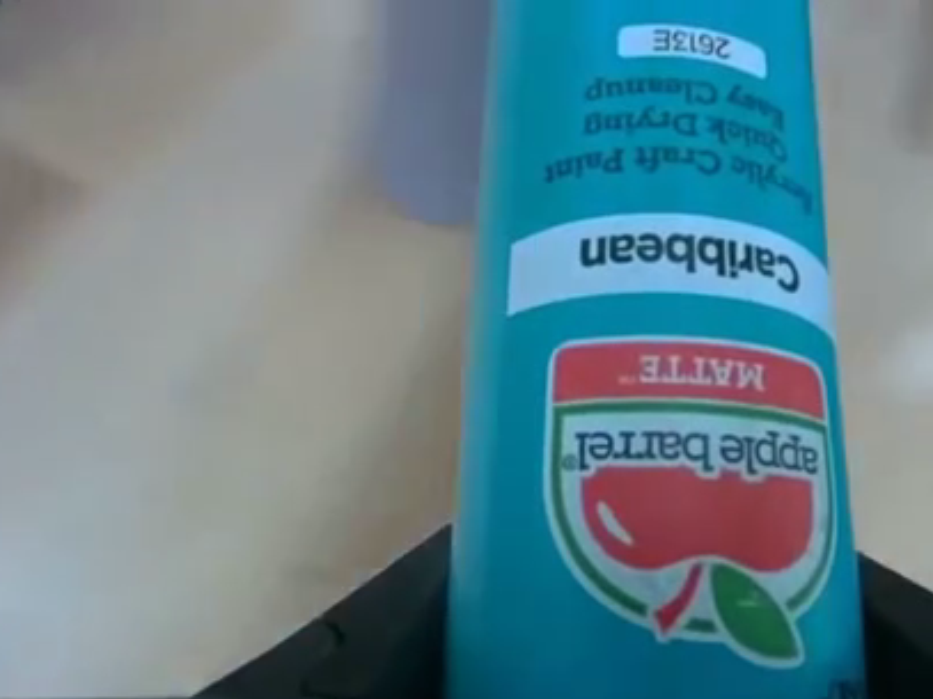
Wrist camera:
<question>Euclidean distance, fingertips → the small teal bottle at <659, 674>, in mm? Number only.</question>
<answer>44</answer>
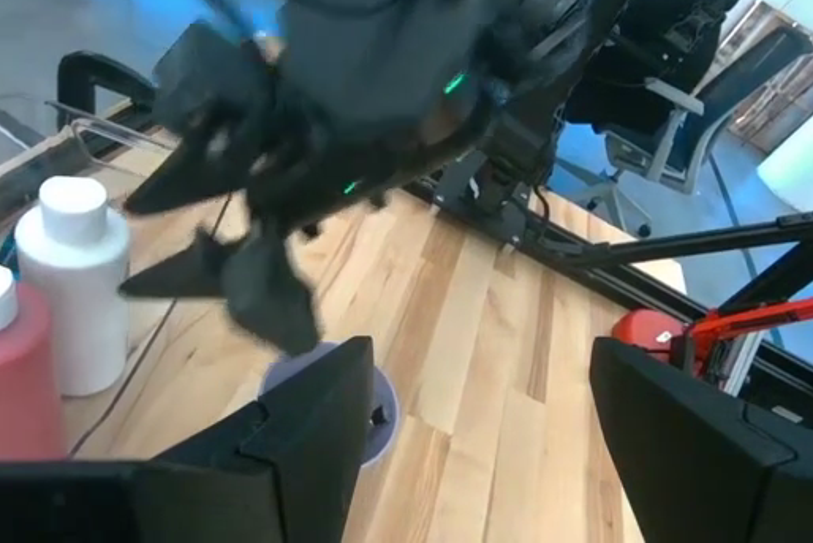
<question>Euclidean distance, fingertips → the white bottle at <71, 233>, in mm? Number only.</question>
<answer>235</answer>
